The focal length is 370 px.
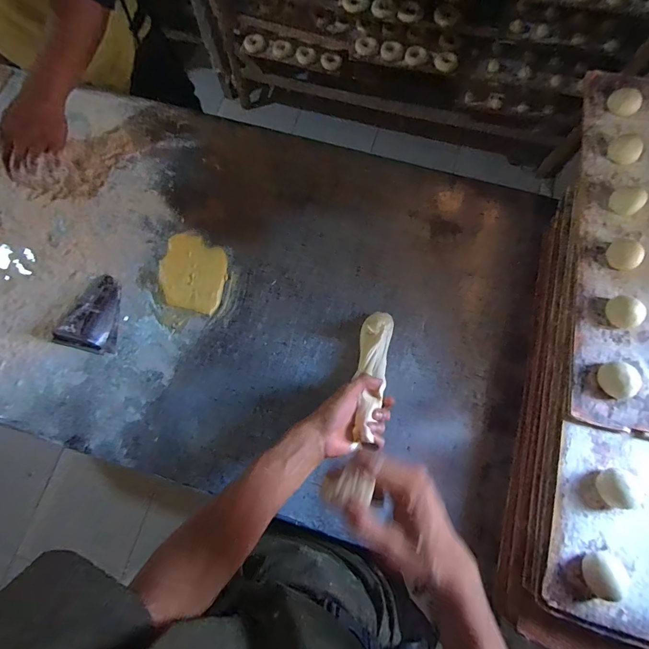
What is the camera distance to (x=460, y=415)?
1.776ft

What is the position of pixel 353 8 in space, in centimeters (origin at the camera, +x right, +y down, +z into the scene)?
(9.9, -109.3, 127.8)

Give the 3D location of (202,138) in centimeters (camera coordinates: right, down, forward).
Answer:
(-23.0, -35.0, 69.5)

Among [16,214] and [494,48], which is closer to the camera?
[16,214]

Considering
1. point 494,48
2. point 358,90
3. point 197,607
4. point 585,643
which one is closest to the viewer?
point 197,607

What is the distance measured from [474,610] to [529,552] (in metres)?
0.203

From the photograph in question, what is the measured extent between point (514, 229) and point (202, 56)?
5.506 feet

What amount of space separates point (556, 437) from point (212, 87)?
1972 millimetres

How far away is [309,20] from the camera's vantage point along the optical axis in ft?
5.115

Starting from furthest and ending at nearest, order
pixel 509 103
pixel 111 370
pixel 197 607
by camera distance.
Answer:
1. pixel 509 103
2. pixel 111 370
3. pixel 197 607

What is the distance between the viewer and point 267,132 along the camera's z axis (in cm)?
72.8

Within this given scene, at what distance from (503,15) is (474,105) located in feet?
0.973

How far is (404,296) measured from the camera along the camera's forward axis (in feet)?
1.954

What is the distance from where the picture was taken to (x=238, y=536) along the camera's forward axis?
1.315ft

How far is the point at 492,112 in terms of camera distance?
1.470m

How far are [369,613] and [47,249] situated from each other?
72.4 centimetres

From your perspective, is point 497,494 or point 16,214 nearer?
point 497,494

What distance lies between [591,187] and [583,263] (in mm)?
129

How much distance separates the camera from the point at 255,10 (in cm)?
149.8

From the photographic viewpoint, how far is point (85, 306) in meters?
0.578

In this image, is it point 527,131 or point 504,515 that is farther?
point 527,131

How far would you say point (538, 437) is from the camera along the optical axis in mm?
489

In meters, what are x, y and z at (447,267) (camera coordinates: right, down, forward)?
(0.204, -0.095, 0.610)
